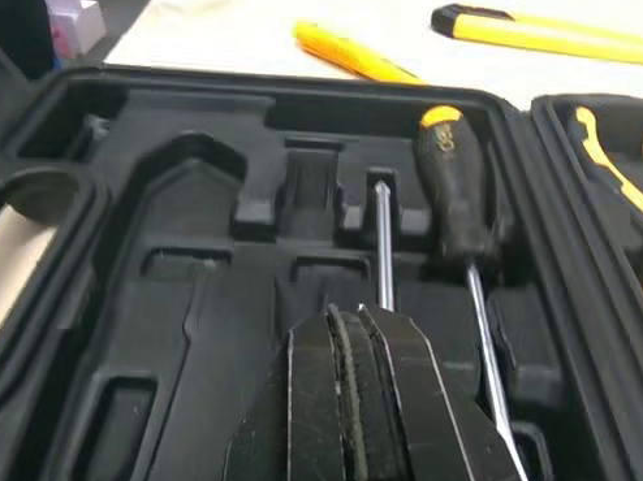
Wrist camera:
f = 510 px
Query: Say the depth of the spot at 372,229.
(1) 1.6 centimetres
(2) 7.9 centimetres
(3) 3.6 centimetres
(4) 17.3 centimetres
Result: (4)
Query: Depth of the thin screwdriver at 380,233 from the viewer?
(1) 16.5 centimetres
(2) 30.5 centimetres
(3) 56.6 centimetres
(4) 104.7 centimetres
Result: (1)
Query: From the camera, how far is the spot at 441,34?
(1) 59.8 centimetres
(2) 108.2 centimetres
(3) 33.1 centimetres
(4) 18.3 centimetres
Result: (3)
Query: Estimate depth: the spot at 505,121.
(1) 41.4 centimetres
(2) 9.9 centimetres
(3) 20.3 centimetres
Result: (3)
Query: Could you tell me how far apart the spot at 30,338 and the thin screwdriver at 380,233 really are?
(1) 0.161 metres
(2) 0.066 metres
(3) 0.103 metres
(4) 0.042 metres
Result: (3)
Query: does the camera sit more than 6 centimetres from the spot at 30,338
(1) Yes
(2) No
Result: (1)
